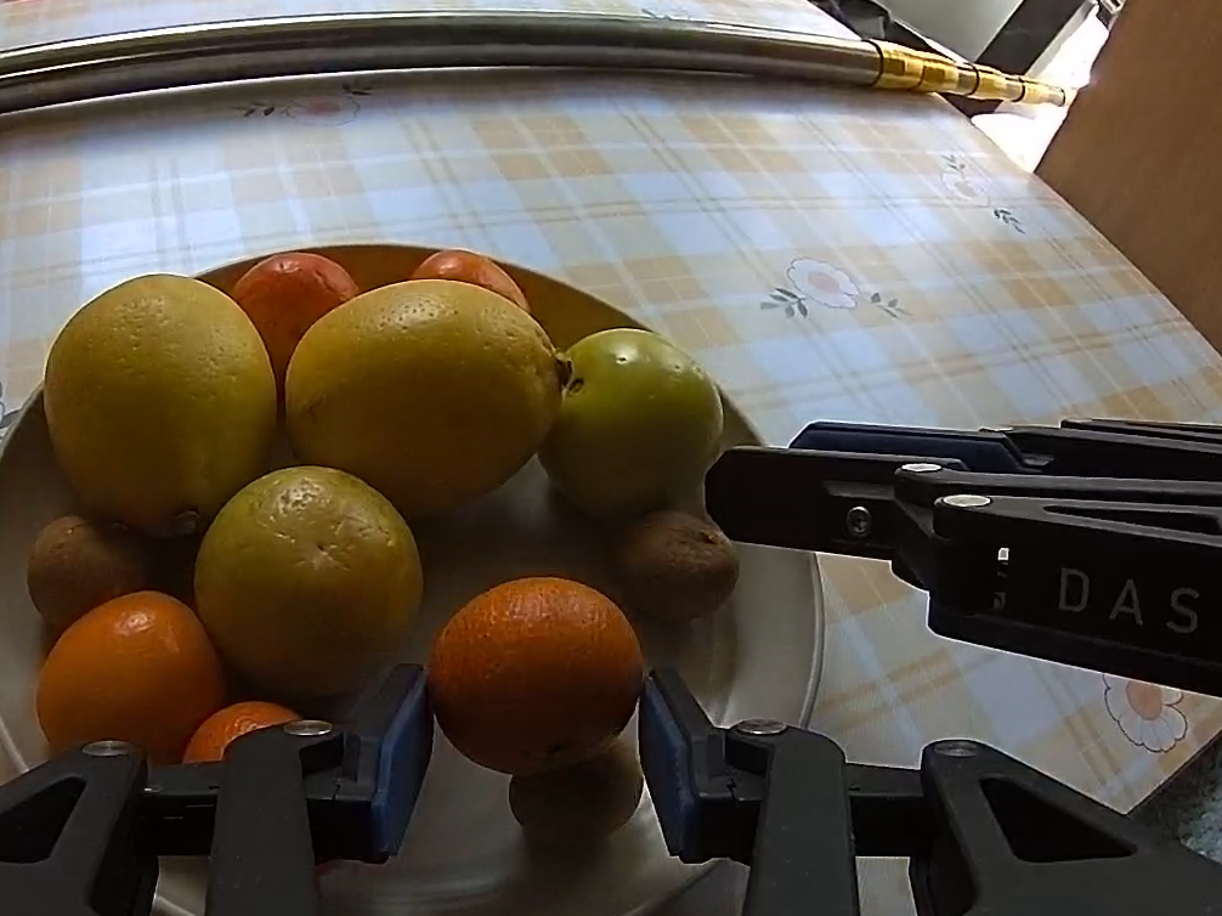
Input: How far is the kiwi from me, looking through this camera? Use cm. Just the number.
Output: 15.3
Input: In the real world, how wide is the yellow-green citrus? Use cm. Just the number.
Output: 4.3
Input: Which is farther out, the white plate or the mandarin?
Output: white plate
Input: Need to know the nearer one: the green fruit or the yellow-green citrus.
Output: yellow-green citrus
